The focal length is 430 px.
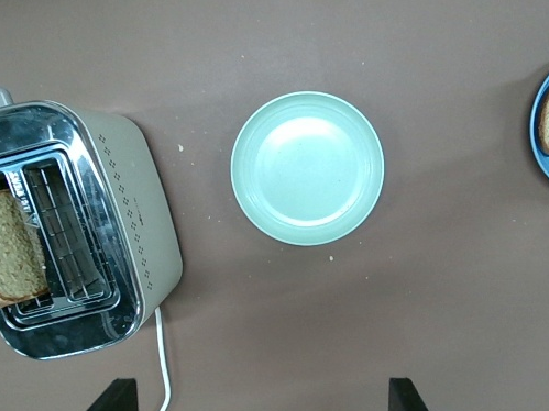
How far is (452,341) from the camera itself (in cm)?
59.7

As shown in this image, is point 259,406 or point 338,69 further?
point 259,406

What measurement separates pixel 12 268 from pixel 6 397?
358 millimetres

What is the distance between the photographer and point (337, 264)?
58.9 centimetres

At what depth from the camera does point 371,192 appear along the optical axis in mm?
557

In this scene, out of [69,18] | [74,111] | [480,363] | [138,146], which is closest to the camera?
[74,111]

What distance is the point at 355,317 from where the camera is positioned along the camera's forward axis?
0.60 m

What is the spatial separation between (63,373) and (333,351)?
1.311 ft

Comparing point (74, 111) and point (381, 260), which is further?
point (381, 260)

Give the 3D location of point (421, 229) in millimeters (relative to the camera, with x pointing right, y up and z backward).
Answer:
(203, -33, -579)

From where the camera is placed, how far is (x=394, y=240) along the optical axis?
582 mm

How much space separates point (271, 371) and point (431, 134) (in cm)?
40.4

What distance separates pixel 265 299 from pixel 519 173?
390 millimetres

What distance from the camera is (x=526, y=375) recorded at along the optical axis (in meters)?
0.60

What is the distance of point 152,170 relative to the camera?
0.55m

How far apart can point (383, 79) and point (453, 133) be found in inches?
4.66

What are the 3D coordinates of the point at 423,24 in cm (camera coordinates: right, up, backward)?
(19.0, 23.1, -54.7)

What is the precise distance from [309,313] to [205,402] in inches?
8.22

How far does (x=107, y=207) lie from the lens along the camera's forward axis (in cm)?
41.0

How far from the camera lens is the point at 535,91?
55.3 cm

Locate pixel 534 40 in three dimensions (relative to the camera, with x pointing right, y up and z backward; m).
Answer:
(0.336, 0.214, -0.545)

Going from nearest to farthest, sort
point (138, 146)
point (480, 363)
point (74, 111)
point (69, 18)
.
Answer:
point (74, 111) → point (138, 146) → point (69, 18) → point (480, 363)

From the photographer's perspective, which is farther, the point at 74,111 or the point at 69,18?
the point at 69,18
